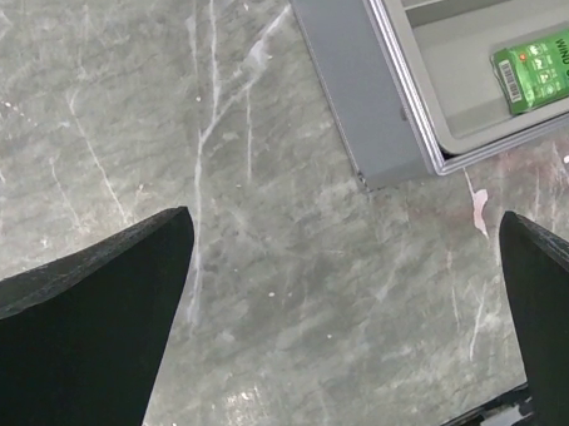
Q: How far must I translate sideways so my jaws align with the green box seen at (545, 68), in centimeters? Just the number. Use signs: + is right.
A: 9.9
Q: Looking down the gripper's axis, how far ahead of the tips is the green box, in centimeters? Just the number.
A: 13.7
